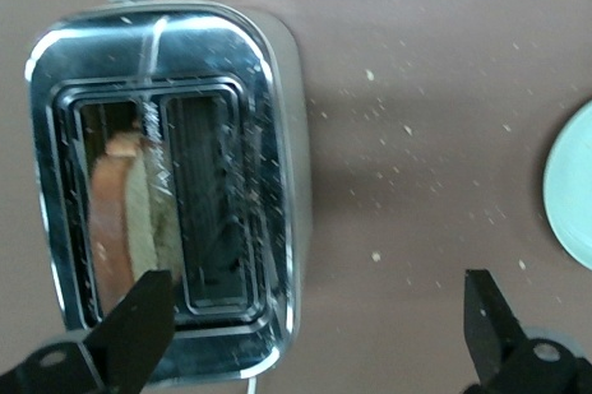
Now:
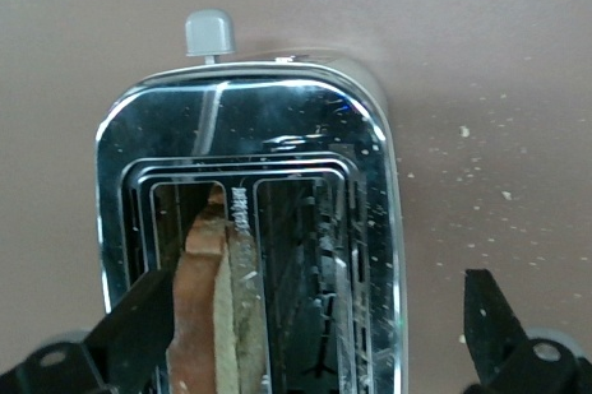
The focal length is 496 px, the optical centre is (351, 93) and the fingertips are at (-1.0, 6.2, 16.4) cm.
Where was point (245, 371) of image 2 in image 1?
[164, 258]
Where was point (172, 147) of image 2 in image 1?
[93, 71]
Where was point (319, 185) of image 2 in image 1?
[218, 102]
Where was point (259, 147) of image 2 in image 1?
[166, 70]
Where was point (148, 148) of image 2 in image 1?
[72, 73]
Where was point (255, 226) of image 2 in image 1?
[166, 136]
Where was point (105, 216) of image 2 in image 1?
[37, 130]
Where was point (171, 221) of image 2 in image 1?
[99, 140]
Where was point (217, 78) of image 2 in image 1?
[130, 14]
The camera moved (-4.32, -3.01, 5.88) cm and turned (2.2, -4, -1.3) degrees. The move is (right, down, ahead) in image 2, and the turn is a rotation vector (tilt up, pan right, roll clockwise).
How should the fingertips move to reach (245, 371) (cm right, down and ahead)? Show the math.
Match in image 1: (164, 258)
Lens distortion: small
With the camera's turn undone = (164, 258) rotated by (-2.2, 4, 1.3) degrees = (197, 271)
Shift in y = 271 - 371 = -100 px
Pixels from centre = 271 - 93 = 178 px
Depth = (focal length * move down - pixels from centre * move ahead) / shift = (496 * (-3.01) - 178 * 5.88) / (-100) = (-1492.96 - 1046.64) / (-100) = -2539.6 / (-100) = 25.4 cm
Right of the camera ≈ -5.5 cm
Down from the camera ≈ 14.4 cm
From the fingertips = (right, down, depth) - fingertips = (-5.5, 14.4, 25.4) - (-1.0, 6.2, 16.4) = (-4.5, 8.2, 9.0) cm
Between the fingers? no
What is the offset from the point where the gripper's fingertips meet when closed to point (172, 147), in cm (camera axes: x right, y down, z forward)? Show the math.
Match in image 1: (93, 71)
Lens distortion: small
With the camera's turn undone = (93, 71) rotated by (-2.2, 4, 1.3) degrees = (136, 85)
Shift in y = 85 - 147 = -62 px
Pixels from centre = 85 - 93 = -8 px
Depth = (focal length * move down - pixels from centre * move ahead) / shift = (496 * (-3.01) - (-8) * 5.88) / (-62) = (-1492.96 - (-47.04)) / (-62) = -1445.92 / (-62) = 23.3 cm
Right of the camera = (x - centre x) * depth / focal length = (172 - 351) * 23.3 / 496 = -8.4 cm
Down from the camera = (y - centre y) * depth / focal length = (147 - 93) * 23.3 / 496 = 2.5 cm
From the fingertips = (right, down, depth) - fingertips = (-8.4, 2.5, 23.3) - (-1.0, 6.2, 16.4) = (-7.4, -3.7, 6.9) cm
Between the fingers? no
